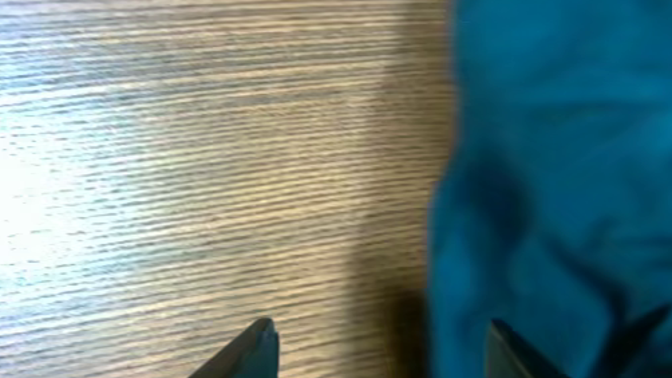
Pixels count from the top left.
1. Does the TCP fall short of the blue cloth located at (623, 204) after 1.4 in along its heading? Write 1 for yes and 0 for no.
1
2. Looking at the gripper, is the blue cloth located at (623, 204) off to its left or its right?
right
